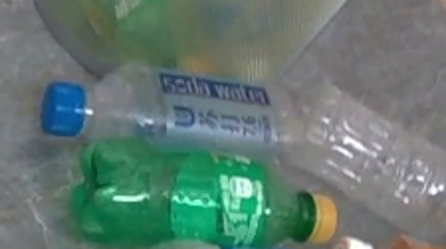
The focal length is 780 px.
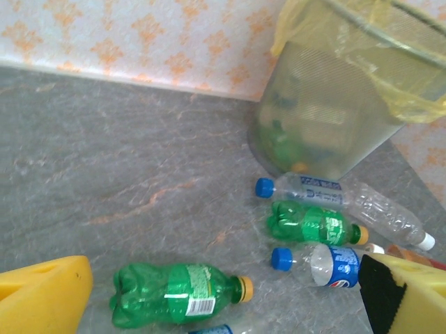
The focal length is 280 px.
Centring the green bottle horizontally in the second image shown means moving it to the left.
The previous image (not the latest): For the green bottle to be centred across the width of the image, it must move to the right.
